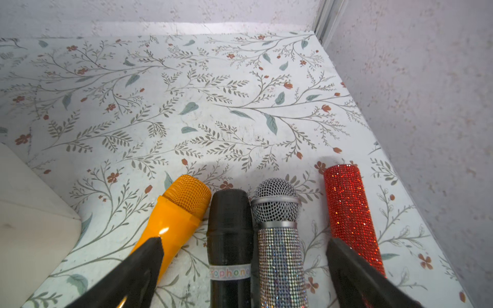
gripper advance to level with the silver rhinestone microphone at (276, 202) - 6.3 cm
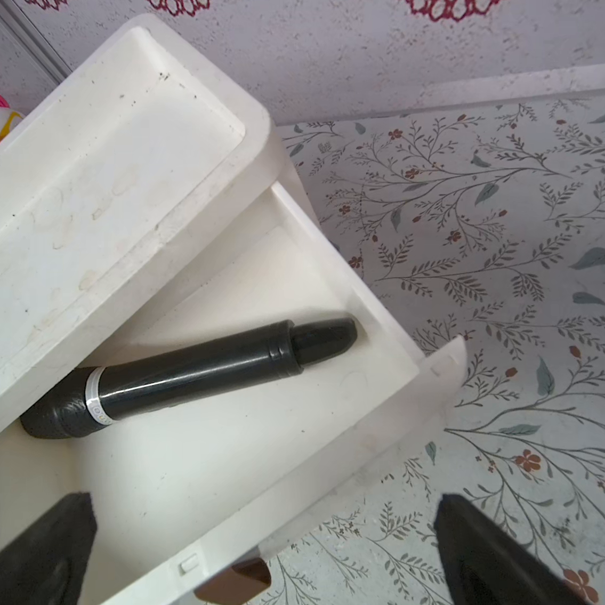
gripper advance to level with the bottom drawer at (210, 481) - 8.8 cm
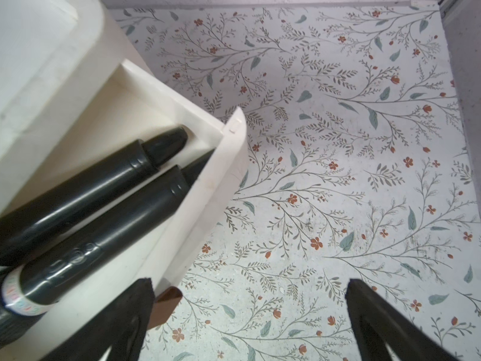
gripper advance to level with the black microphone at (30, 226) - 5.7 cm
